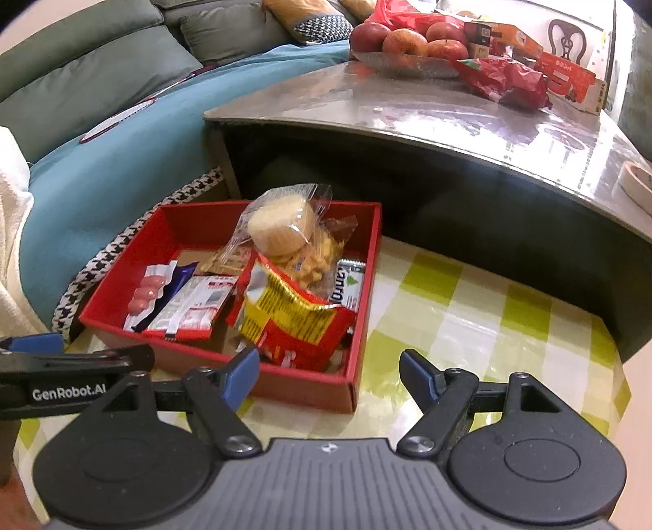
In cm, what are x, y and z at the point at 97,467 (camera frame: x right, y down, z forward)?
(-4.5, 3.6, 3.8)

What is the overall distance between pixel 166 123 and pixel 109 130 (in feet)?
0.876

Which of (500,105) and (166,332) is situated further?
(500,105)

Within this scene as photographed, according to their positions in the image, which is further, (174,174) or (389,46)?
(389,46)

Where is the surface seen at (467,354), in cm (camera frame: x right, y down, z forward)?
(12.2, 6.3, 24.3)

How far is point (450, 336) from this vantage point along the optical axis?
257 mm

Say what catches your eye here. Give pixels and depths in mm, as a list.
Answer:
- grey table (407, 122): 256 mm
- red box (309, 387): 191 mm
- apples (407, 39): 360 mm

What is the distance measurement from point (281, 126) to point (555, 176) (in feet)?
0.897

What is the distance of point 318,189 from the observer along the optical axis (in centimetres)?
27.0

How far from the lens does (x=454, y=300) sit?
282mm

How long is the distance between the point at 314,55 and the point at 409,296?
0.654 metres

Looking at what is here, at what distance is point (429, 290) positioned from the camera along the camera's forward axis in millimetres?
295

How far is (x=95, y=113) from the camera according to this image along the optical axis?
0.548m

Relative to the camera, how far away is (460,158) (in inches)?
8.68

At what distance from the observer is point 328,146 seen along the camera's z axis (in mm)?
290

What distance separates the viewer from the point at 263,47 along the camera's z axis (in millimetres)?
931

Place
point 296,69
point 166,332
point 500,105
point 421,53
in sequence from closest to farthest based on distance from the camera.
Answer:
point 166,332 < point 500,105 < point 421,53 < point 296,69

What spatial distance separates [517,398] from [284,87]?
49.5cm
